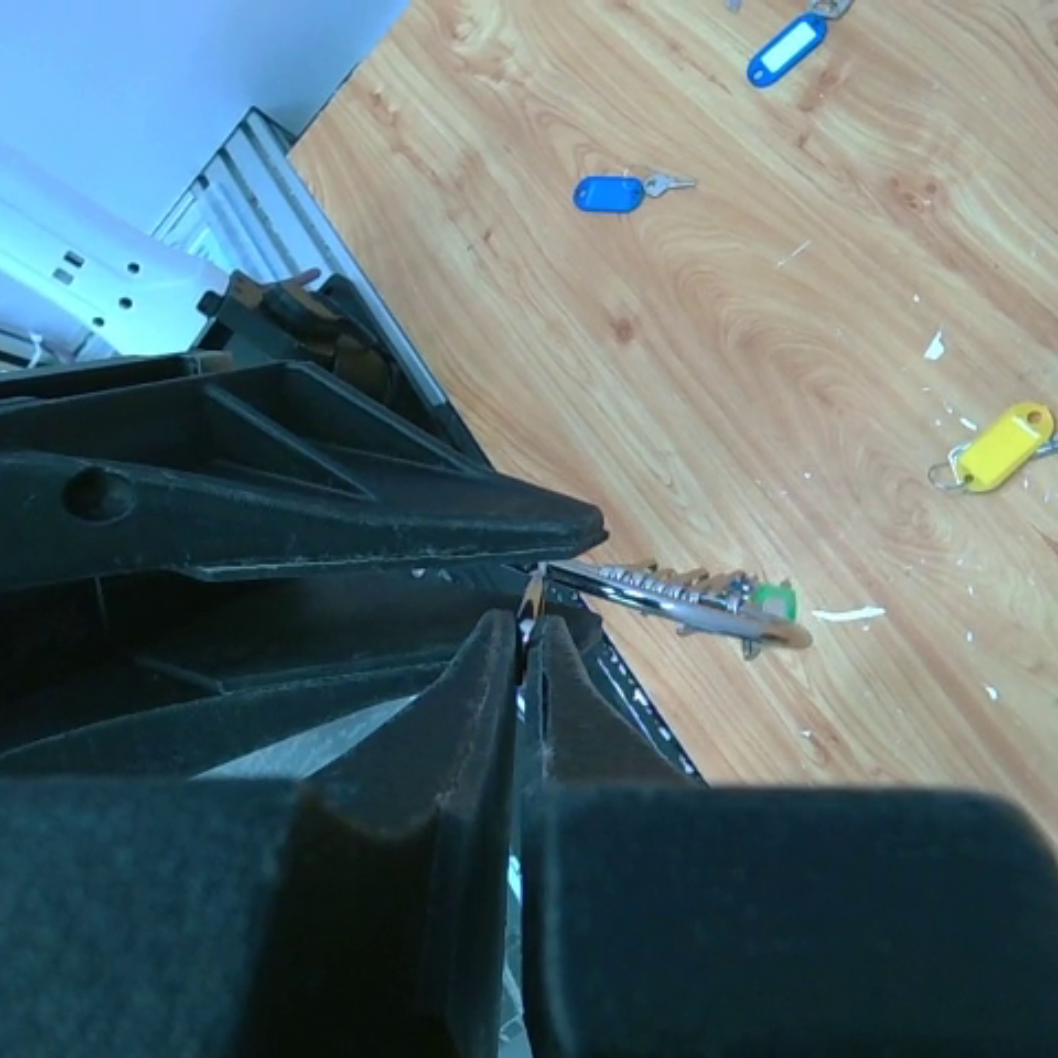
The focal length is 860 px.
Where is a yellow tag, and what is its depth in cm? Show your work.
Location: (1012, 439)
Edge pixels: (963, 485), (1044, 407)
Span in the image = √((1044 − 963)² + (485 − 407)²) = 112 px
True span ≈ 4.9 cm
Depth = focal length × true span / span in the image = 860 × 4.9 / 112 = 37.6 cm
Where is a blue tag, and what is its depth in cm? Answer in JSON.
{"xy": [600, 192], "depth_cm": 52.8}
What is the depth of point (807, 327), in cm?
45.5
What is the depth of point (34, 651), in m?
0.15
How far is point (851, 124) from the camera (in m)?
0.46
